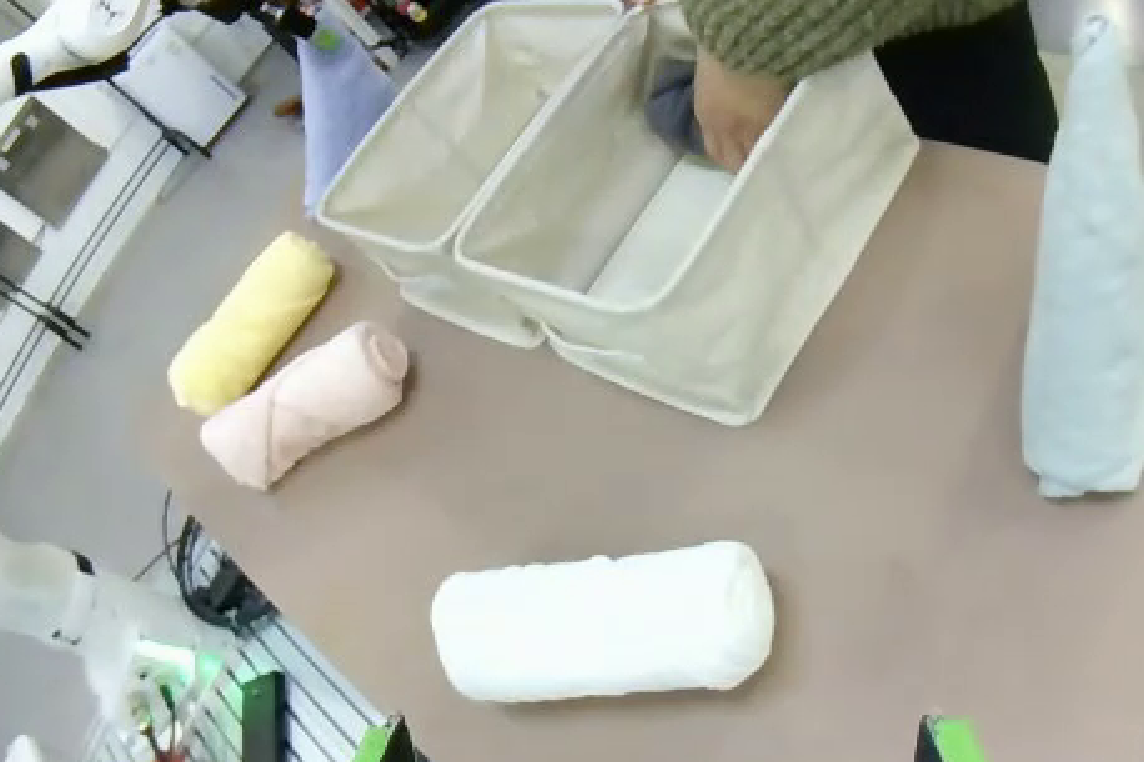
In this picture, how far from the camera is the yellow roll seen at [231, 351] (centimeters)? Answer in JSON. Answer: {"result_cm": 88.7}
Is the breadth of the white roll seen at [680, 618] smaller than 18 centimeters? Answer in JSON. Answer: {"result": true}
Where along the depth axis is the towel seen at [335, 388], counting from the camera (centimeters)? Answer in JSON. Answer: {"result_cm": 77.4}
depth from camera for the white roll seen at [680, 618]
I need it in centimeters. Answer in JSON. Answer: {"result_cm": 50.7}
